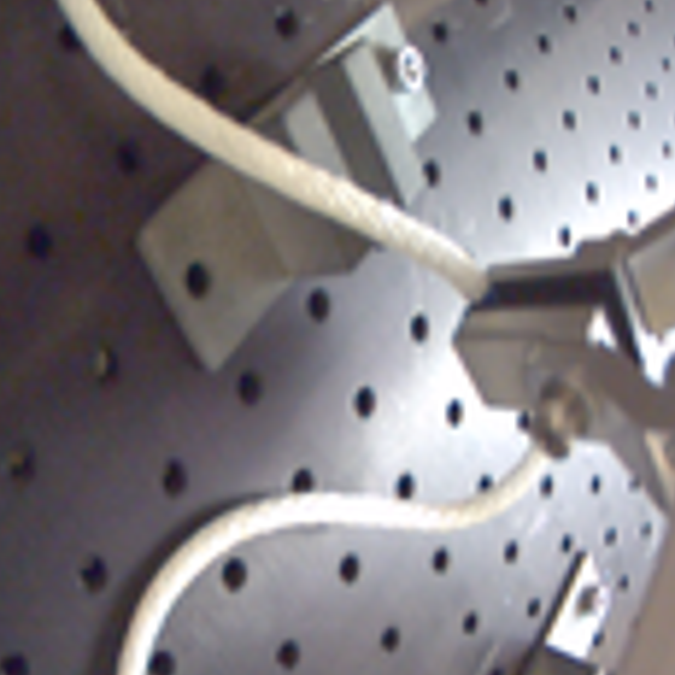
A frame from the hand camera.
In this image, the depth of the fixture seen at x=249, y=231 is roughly 140 mm.
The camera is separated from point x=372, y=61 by 129 mm.
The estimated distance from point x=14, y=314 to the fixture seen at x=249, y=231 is 54 mm.
